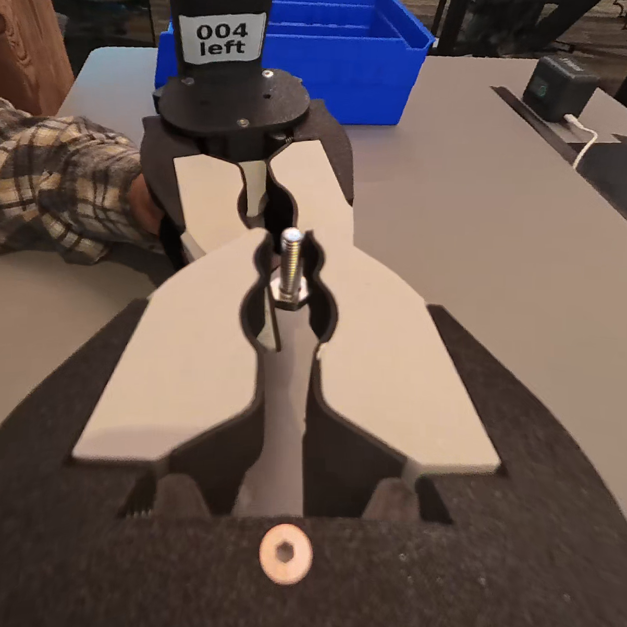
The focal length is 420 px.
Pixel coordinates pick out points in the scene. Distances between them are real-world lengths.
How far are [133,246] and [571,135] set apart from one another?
538mm

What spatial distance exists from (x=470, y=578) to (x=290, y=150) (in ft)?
0.545

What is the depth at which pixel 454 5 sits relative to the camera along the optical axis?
3.561 feet

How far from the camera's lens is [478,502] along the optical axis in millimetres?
64

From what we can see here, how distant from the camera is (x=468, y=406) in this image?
0.249 feet

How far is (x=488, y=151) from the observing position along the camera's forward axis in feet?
1.576

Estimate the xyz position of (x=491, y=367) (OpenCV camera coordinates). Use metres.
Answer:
(0.033, 0.009, 0.083)

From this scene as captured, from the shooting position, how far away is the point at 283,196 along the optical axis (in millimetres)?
172

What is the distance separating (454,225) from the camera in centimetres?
39.2

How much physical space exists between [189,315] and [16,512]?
0.043 meters

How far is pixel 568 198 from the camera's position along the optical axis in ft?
1.436

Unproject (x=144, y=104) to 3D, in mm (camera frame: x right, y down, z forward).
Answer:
(-208, -258, 471)

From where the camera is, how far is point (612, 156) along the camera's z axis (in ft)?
1.641

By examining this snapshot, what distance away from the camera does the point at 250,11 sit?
168mm

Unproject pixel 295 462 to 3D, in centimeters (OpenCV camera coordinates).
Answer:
(-1.2, 8.0, 24.7)
